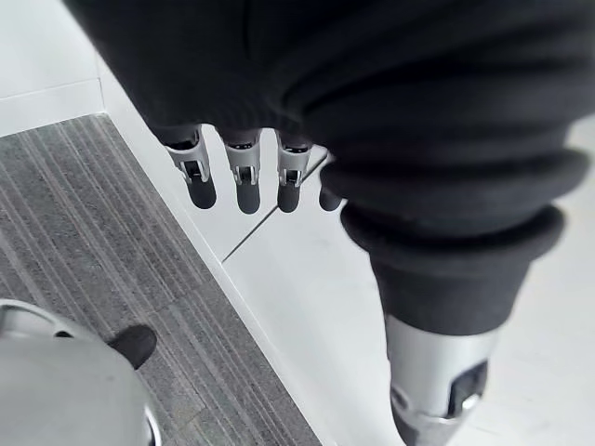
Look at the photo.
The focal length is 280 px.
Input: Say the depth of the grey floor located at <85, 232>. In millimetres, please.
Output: 504 mm.
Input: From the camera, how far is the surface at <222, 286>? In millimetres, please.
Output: 579 mm.
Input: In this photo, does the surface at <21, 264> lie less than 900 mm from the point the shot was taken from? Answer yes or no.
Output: Yes.
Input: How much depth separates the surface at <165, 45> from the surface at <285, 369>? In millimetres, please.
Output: 529 mm.
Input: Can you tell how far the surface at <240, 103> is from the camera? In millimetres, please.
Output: 68 mm.
